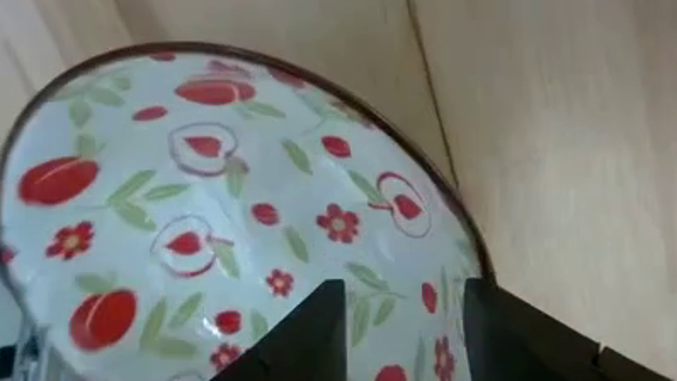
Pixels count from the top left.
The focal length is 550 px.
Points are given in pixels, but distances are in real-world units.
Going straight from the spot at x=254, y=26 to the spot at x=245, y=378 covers 11.0 centimeters.
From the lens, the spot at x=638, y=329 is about 15.5 centimeters away.
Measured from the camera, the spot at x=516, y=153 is 14.5 centimeters away.
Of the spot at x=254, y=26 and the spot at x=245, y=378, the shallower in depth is the spot at x=245, y=378.
